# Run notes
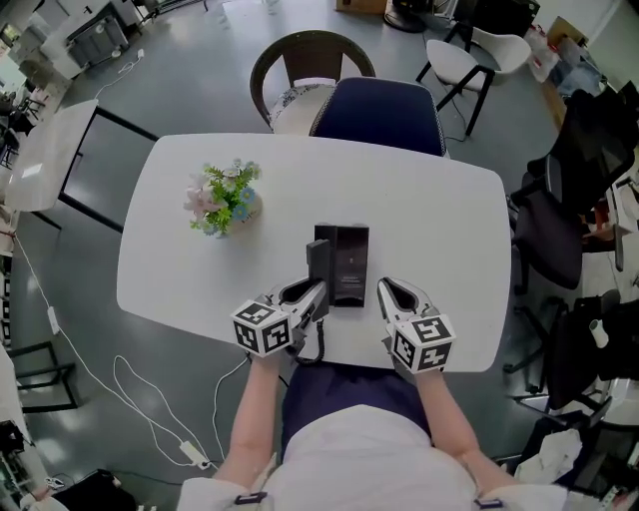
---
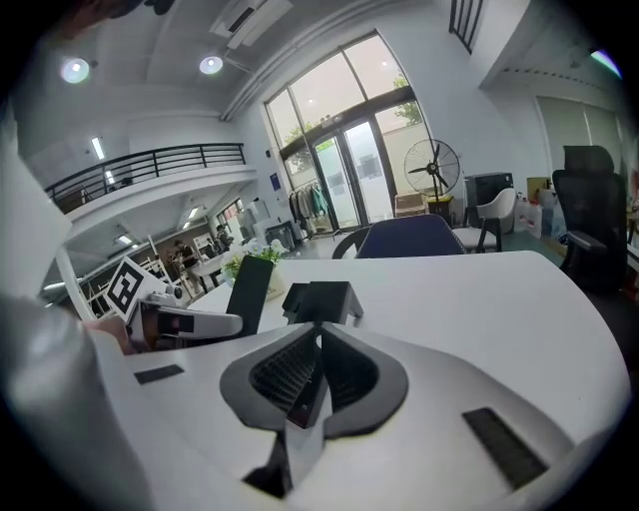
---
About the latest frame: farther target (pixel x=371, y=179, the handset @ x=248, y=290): Pixel x=371, y=179
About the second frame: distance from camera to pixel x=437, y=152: 4.7 feet
